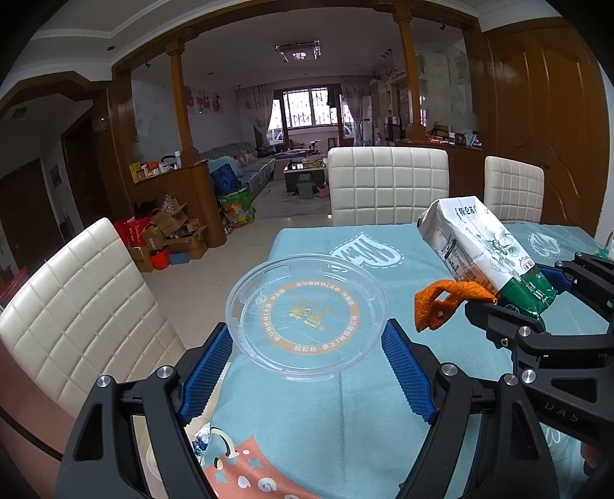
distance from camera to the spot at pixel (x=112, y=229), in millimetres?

405 millimetres

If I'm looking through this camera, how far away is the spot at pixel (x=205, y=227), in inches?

84.9 inches

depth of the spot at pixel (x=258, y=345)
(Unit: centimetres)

11.4 centimetres

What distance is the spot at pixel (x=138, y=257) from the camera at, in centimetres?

196.6 centimetres

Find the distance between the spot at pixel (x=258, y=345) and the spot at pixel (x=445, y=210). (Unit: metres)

0.143 metres

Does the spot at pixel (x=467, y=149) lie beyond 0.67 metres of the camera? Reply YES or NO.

YES

